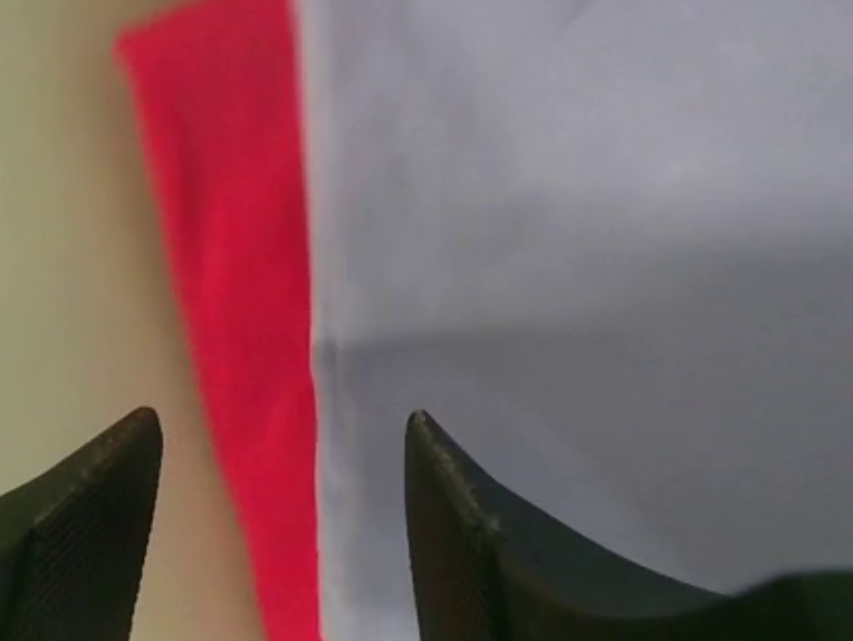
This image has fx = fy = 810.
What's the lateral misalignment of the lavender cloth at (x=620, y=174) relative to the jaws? 7.0 centimetres right
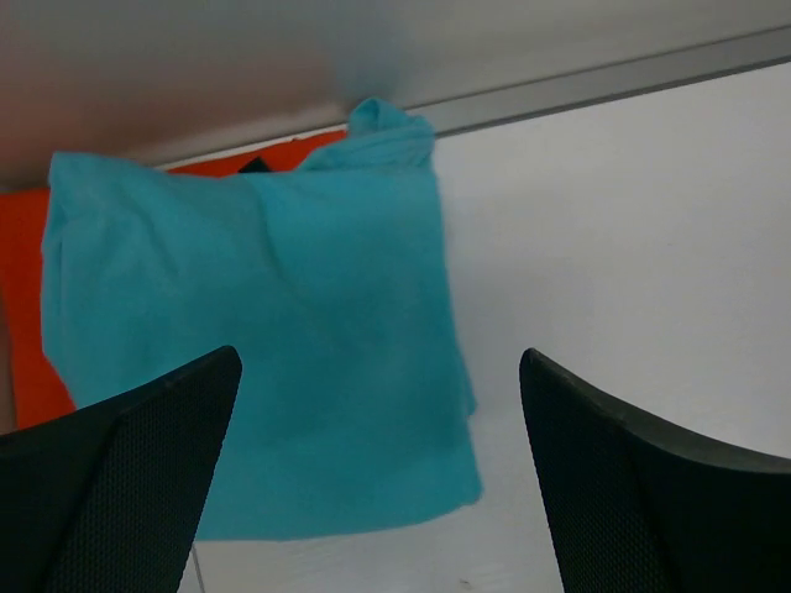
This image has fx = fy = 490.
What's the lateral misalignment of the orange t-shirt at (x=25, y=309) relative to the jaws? 20.9 centimetres left
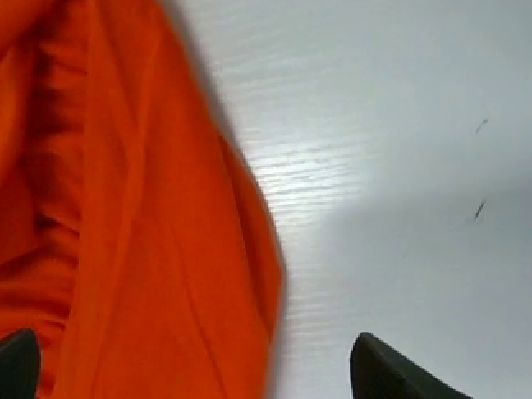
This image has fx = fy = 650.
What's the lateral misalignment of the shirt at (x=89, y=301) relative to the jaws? 6.1 centimetres left
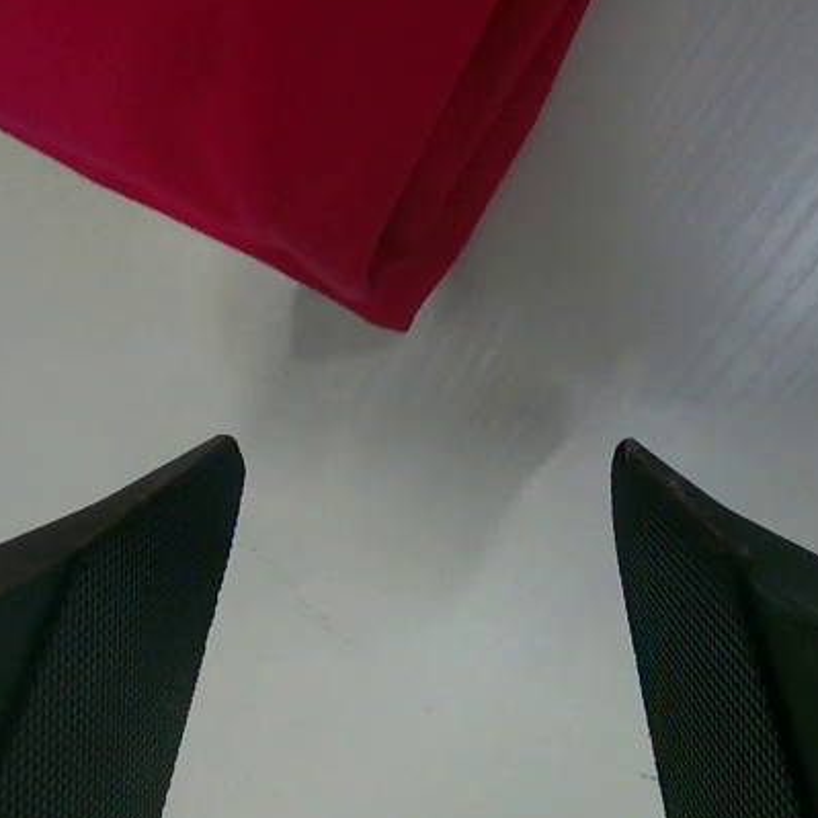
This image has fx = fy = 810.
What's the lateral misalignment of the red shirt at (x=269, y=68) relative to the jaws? 2.4 centimetres left
